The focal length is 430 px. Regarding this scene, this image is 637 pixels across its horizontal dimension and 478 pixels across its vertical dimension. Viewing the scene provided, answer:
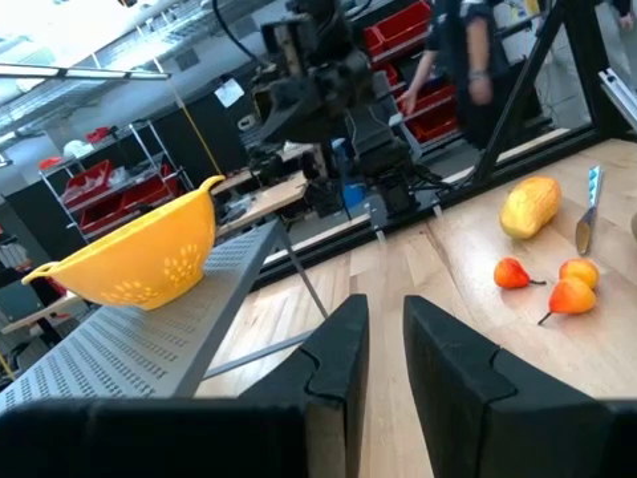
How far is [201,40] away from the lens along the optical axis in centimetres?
460.2

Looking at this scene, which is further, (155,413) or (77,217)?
(77,217)

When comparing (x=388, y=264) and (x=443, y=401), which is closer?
(x=443, y=401)

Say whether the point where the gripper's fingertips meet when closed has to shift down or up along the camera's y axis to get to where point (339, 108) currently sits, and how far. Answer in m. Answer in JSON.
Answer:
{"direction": "up", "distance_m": 0.161}

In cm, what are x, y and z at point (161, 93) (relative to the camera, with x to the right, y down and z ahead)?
(-167.3, -155.6, 472.1)

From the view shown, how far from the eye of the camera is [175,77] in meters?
4.691

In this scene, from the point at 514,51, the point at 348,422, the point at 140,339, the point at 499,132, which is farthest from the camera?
the point at 514,51

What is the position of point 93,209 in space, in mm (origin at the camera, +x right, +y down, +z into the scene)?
(-2509, -334, 4978)

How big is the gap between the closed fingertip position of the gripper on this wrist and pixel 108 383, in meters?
0.243

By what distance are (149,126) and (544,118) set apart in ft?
13.382

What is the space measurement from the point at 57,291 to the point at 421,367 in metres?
2.986

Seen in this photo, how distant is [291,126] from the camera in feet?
1.417

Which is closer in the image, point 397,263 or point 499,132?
point 397,263

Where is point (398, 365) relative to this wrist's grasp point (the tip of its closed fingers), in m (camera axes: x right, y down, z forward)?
(0.060, 0.102, 0.299)

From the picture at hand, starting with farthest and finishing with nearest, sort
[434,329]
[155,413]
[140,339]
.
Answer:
[140,339], [434,329], [155,413]

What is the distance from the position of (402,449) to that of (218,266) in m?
0.236

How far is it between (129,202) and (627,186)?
5.172 metres

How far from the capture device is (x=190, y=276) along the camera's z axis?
15.57 inches

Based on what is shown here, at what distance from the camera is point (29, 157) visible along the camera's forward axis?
4.767 m

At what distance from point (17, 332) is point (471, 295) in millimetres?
3001

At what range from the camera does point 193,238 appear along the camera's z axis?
0.379 metres

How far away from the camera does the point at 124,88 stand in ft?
15.346

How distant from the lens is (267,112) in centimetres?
51.8

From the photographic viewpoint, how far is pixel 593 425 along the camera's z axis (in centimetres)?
3.5

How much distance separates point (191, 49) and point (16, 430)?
5.170m

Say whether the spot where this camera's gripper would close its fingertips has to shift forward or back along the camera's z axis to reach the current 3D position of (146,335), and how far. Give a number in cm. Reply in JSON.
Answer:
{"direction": "forward", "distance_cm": 23.1}

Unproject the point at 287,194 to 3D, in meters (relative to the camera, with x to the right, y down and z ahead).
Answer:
(-0.154, -0.225, 2.203)
